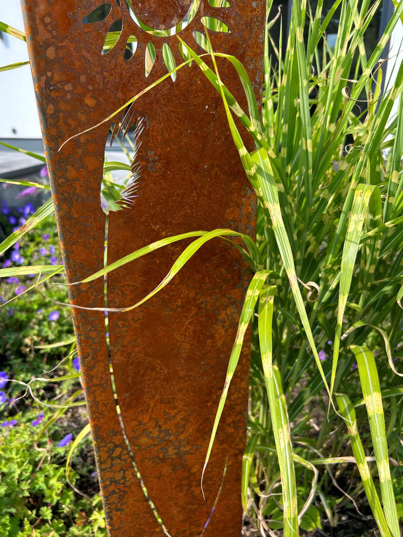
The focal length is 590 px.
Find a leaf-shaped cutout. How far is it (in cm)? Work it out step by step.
Location: (169, 59)
Edges: (164, 43), (174, 81)
Span in pixels = √((174 - 164)² + (81 - 43)²) = 39 px
Physical span ≈ 5.3 cm
Depth = focal length · physical span / span in pixels = 590 · 5.3 / 39 = 80.2 cm
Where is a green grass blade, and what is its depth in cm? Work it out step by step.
Location: (236, 351)
Edges: (203, 494), (259, 271)
Span in pixels = √((259 - 203)² + (494 - 271)²) = 230 px
Physical span ≈ 25.4 cm
Depth = focal length · physical span / span in pixels = 590 · 25.4 / 230 = 65.2 cm
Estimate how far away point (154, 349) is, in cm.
76.4
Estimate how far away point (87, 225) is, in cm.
67.9
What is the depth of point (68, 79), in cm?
62.2
